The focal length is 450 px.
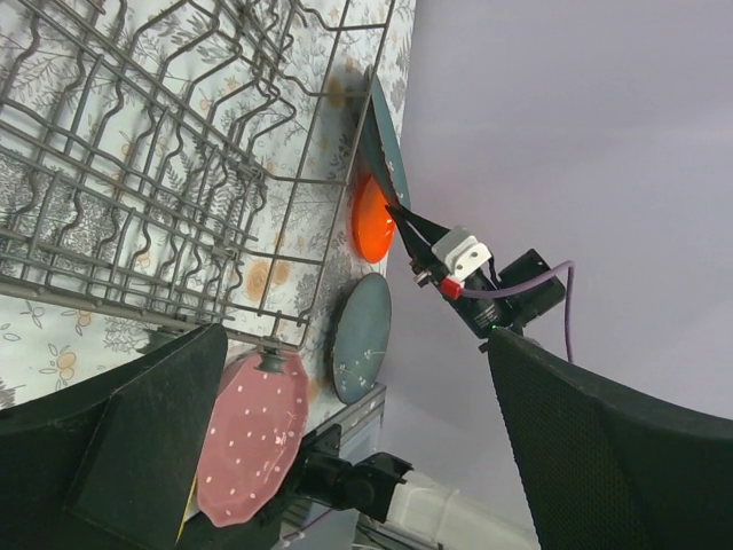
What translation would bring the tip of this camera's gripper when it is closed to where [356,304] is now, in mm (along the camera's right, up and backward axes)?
(0, -21, -556)

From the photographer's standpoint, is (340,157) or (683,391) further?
(683,391)

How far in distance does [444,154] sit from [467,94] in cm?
10.8

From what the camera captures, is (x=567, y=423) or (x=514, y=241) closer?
(x=567, y=423)

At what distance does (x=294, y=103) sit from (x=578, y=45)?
0.501 m

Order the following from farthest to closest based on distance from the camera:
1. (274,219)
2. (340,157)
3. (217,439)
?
(340,157)
(274,219)
(217,439)

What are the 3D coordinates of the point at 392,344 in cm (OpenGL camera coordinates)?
(6.8, -12.7, -88.3)

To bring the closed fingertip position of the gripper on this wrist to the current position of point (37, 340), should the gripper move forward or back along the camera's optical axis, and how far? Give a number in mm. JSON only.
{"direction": "forward", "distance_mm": 142}

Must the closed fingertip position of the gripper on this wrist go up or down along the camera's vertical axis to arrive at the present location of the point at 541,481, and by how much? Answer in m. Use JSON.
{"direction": "down", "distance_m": 0.030}

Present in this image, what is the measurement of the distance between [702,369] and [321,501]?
0.597m

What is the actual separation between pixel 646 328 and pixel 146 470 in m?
0.781

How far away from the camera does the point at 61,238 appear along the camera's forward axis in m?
0.287

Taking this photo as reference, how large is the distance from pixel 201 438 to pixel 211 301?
1.040 ft

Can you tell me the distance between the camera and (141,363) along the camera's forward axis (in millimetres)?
106

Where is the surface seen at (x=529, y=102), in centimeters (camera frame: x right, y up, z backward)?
(28.7, 29.4, -74.3)

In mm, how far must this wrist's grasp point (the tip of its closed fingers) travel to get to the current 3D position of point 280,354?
253

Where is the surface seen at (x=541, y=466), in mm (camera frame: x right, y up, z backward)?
(43, -44, -105)

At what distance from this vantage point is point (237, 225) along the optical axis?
0.434 metres

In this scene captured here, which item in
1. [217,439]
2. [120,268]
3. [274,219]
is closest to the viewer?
[120,268]

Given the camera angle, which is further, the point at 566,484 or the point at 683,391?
the point at 683,391

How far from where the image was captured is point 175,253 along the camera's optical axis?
368 mm

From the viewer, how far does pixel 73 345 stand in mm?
314

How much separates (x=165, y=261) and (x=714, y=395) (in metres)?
0.778

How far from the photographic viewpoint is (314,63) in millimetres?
525

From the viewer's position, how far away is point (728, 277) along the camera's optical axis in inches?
25.51

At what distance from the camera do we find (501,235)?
0.778 m

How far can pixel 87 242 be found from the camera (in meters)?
0.312
